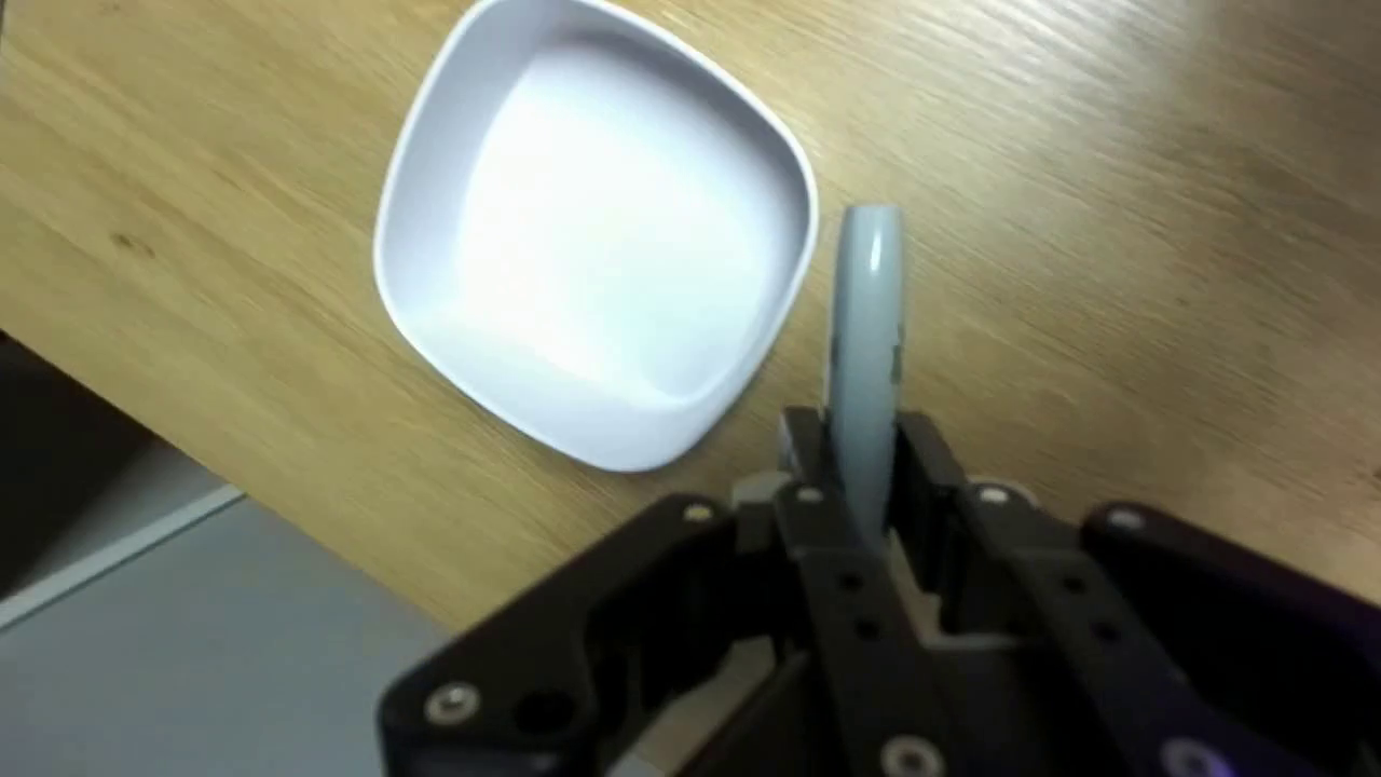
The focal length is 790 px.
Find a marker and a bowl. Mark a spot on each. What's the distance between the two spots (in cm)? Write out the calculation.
Marker: at (866, 313), depth ≈ 15.0 cm
Bowl: at (604, 237), depth ≈ 38.5 cm
Difference across the image ≈ 9.7 cm
Depth difference = 38.5 − 15.0 = 23.5 cm
Straight-line distance = √(difference across the image² + depth difference²) = √(9.7² + 23.5²) = 25.4 cm
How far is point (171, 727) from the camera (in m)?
0.724
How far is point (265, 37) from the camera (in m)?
0.401
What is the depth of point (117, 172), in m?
0.448
